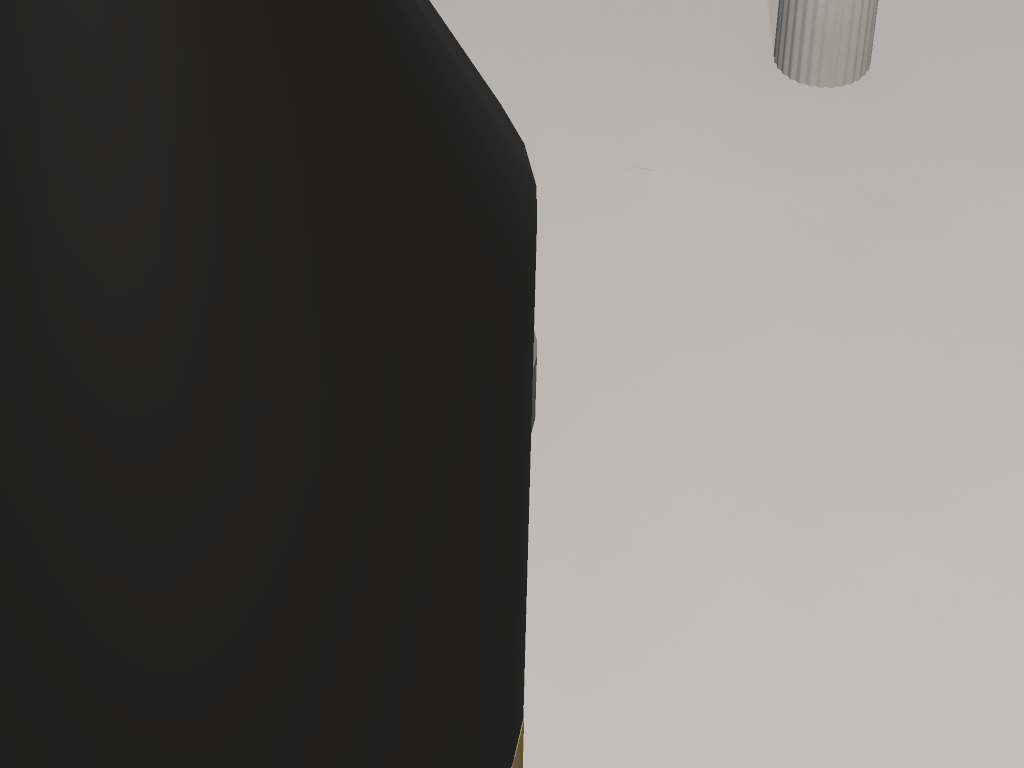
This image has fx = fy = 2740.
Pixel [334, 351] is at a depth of 26.2 centimeters.
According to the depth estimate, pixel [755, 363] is 62.3 centimeters from the camera.
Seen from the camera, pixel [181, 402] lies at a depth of 25.7 centimeters.
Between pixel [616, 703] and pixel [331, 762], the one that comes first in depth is pixel [331, 762].
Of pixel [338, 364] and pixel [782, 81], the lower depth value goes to pixel [338, 364].
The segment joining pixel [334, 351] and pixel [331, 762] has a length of 5.4 centimeters.
